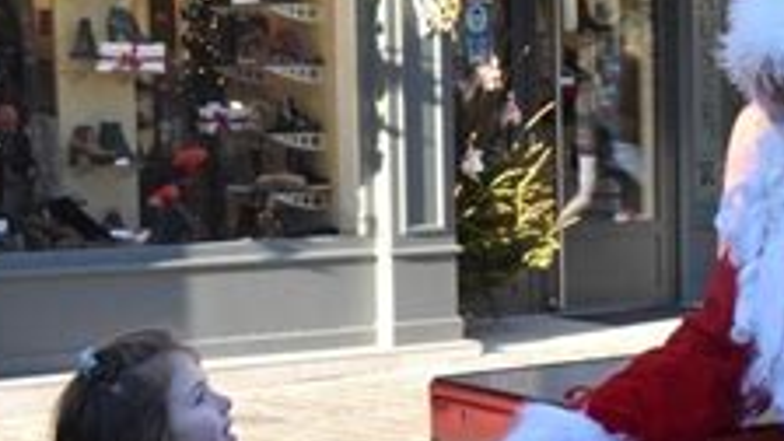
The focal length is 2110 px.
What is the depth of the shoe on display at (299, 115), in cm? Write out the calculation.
Edge pixels: (270, 127), (322, 127)
Actual size ≈ 28.8 cm
Size in pixels = 322 − 270 = 52 px
Distance = focal length × actual size / size in pixels = 2110 × 28.8 / 52 = 1168.6 cm
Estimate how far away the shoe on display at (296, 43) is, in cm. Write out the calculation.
Edge pixels: (263, 58), (323, 58)
Actual size ≈ 33.5 cm
Size in pixels = 323 − 263 = 60 px
Distance = focal length × actual size / size in pixels = 2110 × 33.5 / 60 = 1178.1 cm
